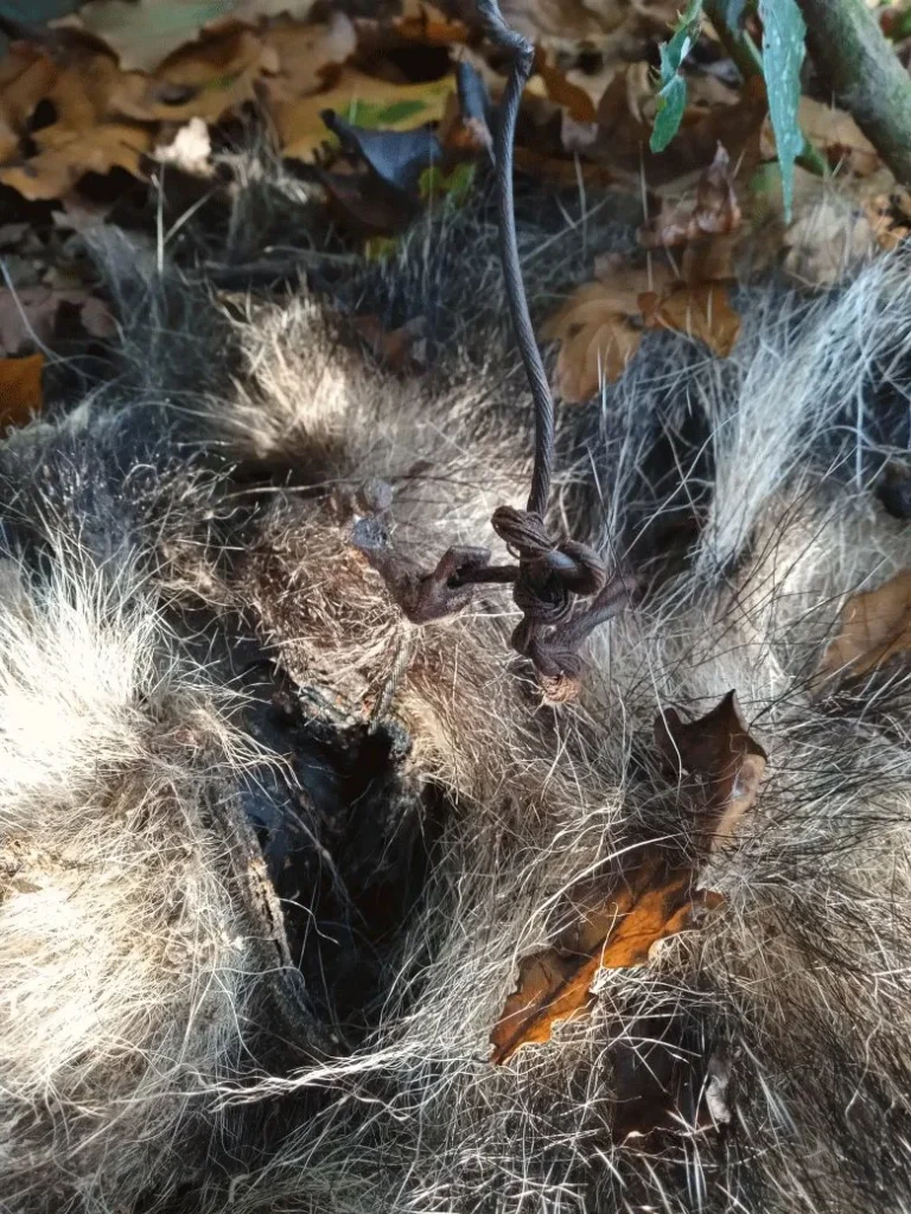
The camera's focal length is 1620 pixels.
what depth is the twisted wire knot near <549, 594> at roughly 0.358 m
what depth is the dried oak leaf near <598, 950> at roughly 0.372 m
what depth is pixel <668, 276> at roughly 0.473 m
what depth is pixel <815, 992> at roughly 0.369 m
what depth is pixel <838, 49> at roughly 0.461 m
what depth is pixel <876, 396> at roughly 0.464 m
